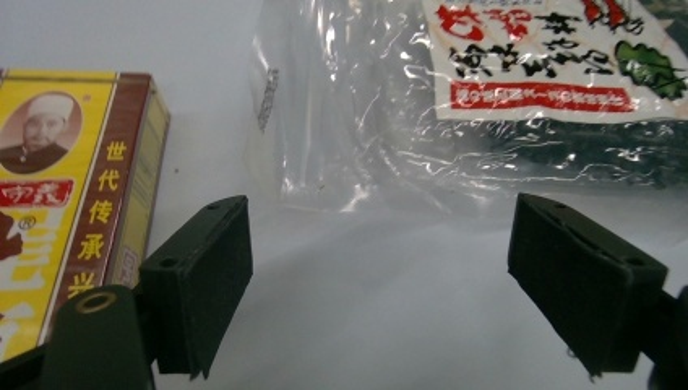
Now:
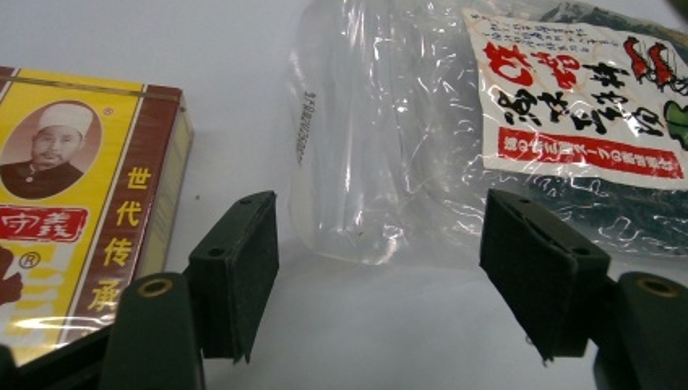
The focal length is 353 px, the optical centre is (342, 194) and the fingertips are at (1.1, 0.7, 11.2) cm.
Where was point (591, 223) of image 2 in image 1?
[539, 159]
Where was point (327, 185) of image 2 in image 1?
[289, 147]
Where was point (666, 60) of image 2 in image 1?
[620, 3]
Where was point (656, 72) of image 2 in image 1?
[609, 15]
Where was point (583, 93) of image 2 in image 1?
[534, 42]
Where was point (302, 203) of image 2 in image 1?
[266, 165]
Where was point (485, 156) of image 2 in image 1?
[438, 109]
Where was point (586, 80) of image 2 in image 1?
[538, 30]
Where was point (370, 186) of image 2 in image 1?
[329, 144]
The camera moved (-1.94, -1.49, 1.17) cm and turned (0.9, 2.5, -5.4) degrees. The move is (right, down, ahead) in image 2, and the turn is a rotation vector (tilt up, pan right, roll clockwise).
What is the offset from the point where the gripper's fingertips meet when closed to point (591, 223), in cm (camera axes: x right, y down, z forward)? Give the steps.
In image 1: (539, 159)
Lens distortion: small
Corrected for the turn = (539, 159) rotated by (-0.9, -2.5, 5.4) degrees = (521, 183)
Shift in x = 521 - 591 = -70 px
Pixels from centre = 521 - 342 = 179 px
Depth = (focal length * move right - pixels from centre * move ahead) / shift = (353 * (-1.94) - 179 * 1.17) / (-70) = (-684.82 - 209.43) / (-70) = -894.25 / (-70) = 12.8 cm
Right of the camera = (x - centre x) * depth / focal length = (591 - 342) * 12.8 / 353 = 9.0 cm
Down from the camera = (y - centre y) * depth / focal length = (223 - 194) * 12.8 / 353 = 1.1 cm
From the fingertips = (right, down, depth) - fingertips = (9.0, 1.1, 12.8) - (1.1, 0.7, 11.2) = (7.9, 0.4, 1.6) cm
If I closed now, would that point be between the fingertips? no
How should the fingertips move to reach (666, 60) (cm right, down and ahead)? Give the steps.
In image 1: (620, 3)
Lens distortion: small
Corrected for the turn = (620, 3) rotated by (-0.9, -2.5, 5.4) degrees = (609, 41)
Shift in x = 609 - 666 = -57 px
Pixels from centre = 609 - 342 = 267 px
Depth = (focal length * move right - pixels from centre * move ahead) / shift = (353 * (-1.94) - 267 * 1.17) / (-57) = (-684.82 - 312.39) / (-57) = -997.21 / (-57) = 17.5 cm
Right of the camera = (x - centre x) * depth / focal length = (666 - 342) * 17.5 / 353 = 16.1 cm
Down from the camera = (y - centre y) * depth / focal length = (60 - 194) * 17.5 / 353 = -6.6 cm
From the fingertips = (right, down, depth) - fingertips = (16.1, -6.6, 17.5) - (1.1, 0.7, 11.2) = (15.0, -7.3, 6.3) cm
If I closed now, would that point be between the fingertips? no
